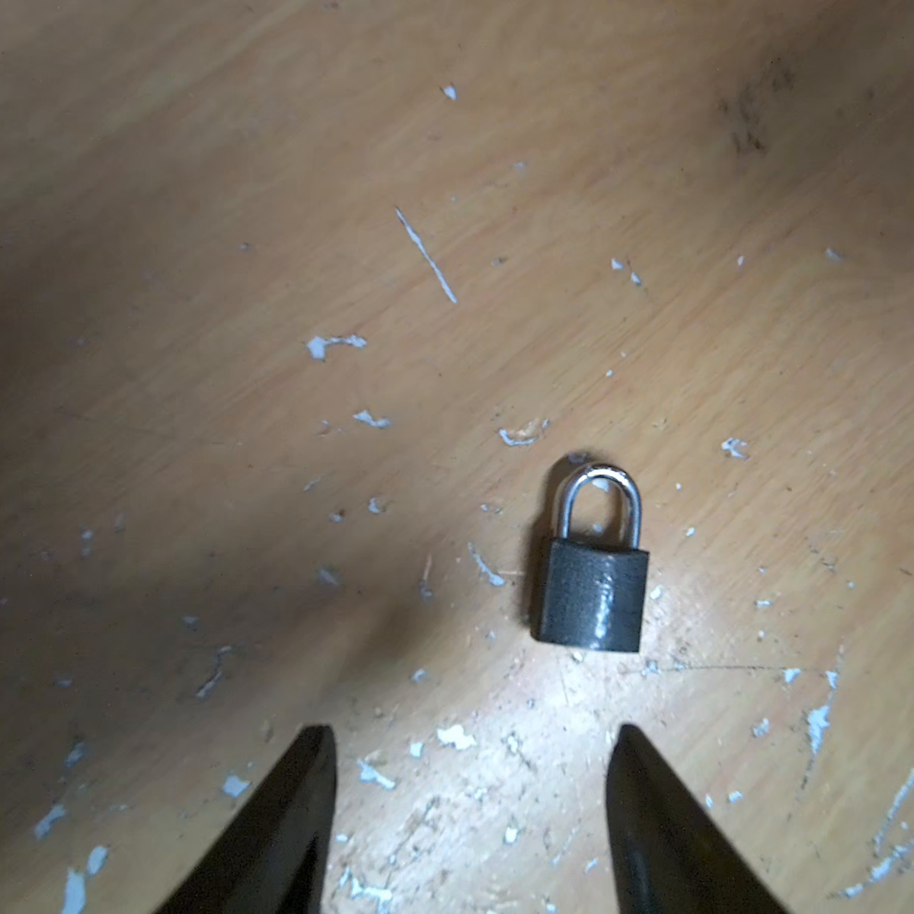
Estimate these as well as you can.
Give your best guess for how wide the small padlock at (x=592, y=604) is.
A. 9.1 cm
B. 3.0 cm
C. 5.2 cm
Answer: B.
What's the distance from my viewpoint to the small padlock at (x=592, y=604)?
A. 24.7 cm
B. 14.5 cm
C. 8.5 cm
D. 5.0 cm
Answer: B.
